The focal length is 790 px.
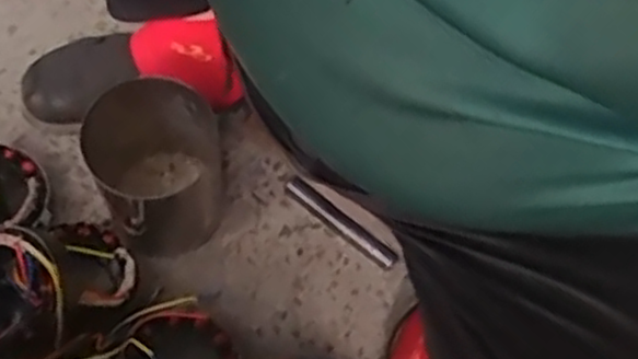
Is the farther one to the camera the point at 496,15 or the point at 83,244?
the point at 83,244

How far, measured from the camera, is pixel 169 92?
2.408 ft

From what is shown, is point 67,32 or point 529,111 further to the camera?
point 67,32

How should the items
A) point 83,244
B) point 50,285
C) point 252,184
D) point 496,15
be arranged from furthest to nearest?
point 252,184, point 83,244, point 50,285, point 496,15

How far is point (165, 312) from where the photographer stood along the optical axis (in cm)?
74.4

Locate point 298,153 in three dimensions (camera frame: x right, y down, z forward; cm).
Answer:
(-1.3, -1.6, 49.4)

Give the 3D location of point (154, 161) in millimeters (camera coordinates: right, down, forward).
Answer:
(-181, -20, 864)

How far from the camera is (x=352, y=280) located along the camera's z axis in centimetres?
81.9

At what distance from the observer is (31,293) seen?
0.68 metres

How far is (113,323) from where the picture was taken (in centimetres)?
73.1

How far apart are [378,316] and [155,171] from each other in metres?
0.29

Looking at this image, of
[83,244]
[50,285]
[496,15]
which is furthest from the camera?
[83,244]

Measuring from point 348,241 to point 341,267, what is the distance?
3.0 cm

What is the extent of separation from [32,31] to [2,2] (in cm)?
5.8

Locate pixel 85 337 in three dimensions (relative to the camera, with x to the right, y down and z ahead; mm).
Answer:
(-207, 140, 686)

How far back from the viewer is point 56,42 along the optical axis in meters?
0.91

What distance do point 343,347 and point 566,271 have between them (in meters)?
0.41

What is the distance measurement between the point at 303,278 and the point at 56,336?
0.848 ft

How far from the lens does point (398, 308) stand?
2.653 feet

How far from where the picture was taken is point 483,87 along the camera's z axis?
0.33m

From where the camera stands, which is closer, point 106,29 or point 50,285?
point 50,285

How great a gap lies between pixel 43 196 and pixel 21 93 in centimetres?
14.8

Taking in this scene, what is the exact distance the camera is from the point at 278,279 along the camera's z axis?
81.5 cm
